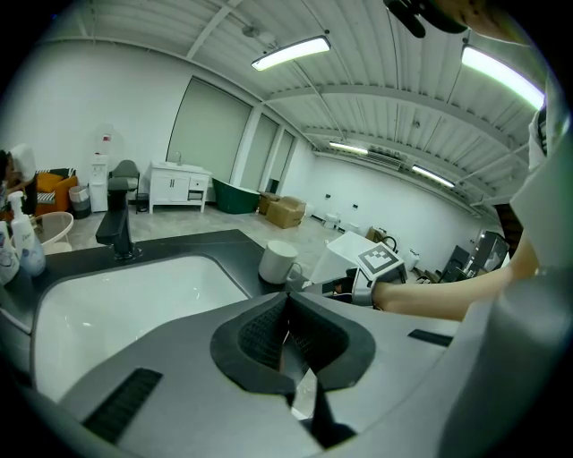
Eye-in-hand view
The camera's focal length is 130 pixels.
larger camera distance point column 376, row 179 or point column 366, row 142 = point column 376, row 179
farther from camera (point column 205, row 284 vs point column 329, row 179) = point column 329, row 179
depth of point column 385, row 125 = 2.25 metres
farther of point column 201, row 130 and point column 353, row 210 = point column 353, row 210
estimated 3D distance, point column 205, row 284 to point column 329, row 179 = 5.77 metres
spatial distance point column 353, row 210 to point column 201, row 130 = 5.28 metres
